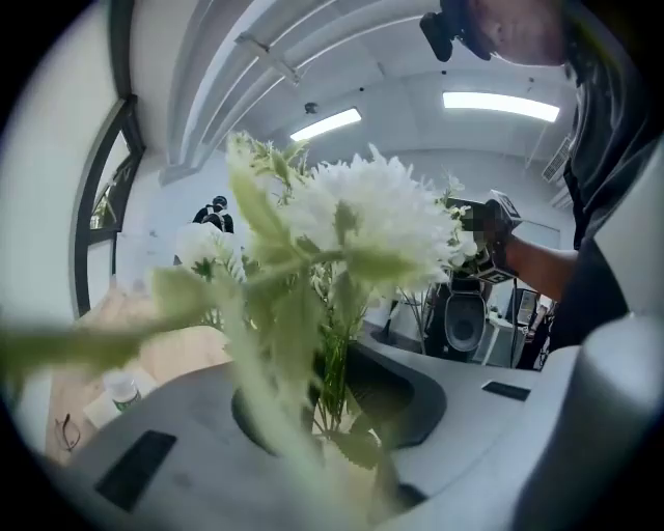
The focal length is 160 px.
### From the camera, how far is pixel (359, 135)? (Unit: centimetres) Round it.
Roughly 231 centimetres

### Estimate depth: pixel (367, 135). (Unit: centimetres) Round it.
Roughly 226 centimetres

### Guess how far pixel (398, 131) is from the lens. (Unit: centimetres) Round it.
Roughly 200 centimetres

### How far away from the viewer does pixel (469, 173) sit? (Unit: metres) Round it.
Roughly 1.96 metres

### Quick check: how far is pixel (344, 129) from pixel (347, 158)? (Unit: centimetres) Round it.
Roughly 88 centimetres

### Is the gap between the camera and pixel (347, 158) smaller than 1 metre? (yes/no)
No

